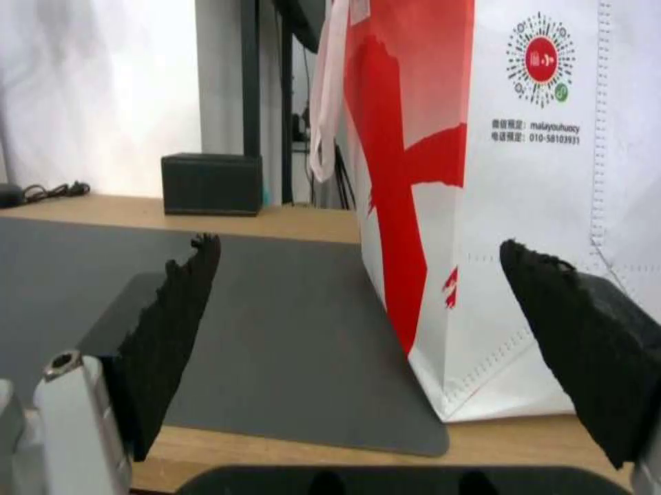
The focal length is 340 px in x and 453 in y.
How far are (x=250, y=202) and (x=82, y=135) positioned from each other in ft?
1.67

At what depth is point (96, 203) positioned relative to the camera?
0.80m

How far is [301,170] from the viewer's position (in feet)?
6.63

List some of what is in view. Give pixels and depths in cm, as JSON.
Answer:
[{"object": "white loop handle", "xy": [323, 97], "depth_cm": 29.6}]

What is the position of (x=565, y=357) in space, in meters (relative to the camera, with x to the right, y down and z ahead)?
(0.066, 0.024, 0.095)

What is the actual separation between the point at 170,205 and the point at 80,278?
29.3cm

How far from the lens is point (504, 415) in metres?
0.23

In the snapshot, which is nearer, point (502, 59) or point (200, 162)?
point (502, 59)

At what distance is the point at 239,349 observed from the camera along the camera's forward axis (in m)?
0.32

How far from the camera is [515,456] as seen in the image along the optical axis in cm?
21.9

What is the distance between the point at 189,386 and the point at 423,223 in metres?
0.21

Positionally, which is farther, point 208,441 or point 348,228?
point 348,228

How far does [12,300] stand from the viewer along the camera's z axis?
0.40 m

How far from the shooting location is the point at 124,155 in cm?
86.8

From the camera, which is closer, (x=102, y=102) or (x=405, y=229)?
(x=405, y=229)

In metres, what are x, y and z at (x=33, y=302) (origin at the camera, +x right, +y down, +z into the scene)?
(-0.357, 0.051, 0.394)

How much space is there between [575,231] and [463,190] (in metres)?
0.08

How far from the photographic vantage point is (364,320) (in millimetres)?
365
